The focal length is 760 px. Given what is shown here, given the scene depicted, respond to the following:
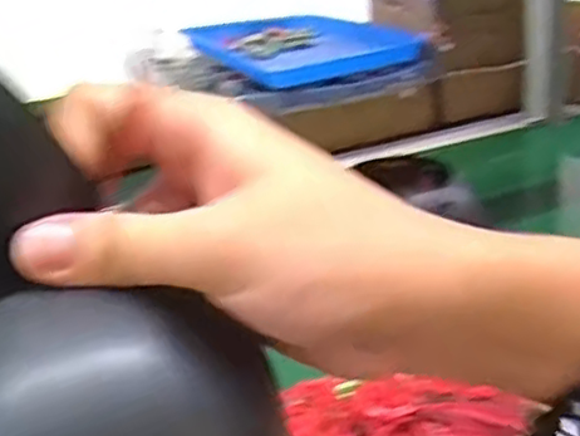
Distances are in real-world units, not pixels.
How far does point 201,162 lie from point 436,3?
85.1cm

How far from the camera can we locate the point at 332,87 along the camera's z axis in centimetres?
103.7

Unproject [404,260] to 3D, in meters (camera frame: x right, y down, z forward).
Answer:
(0.028, 0.010, 0.185)

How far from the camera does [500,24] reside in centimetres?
102.0

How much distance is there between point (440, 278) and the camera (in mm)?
186

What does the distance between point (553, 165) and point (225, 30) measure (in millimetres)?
530

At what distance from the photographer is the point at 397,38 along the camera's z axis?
3.420 feet

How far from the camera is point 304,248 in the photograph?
18.2cm

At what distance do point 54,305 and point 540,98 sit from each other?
37.59 inches

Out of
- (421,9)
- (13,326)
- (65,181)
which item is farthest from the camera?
(421,9)

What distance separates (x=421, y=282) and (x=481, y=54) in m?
0.897

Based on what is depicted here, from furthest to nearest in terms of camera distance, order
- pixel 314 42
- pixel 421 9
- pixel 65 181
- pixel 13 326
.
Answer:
pixel 314 42
pixel 421 9
pixel 65 181
pixel 13 326

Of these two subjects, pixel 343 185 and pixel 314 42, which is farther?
pixel 314 42

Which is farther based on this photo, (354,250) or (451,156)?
(451,156)

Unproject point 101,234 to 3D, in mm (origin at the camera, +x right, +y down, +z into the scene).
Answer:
(-47, 4, 190)

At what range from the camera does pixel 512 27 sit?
3.351 ft

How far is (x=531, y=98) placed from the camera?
1044mm

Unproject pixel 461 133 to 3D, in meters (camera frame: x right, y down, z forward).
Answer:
(0.239, -0.117, 1.062)

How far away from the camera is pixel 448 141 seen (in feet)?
3.499

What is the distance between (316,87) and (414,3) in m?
0.170

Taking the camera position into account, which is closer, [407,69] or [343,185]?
[343,185]

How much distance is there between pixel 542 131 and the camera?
1.034 meters

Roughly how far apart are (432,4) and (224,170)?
2.802 feet
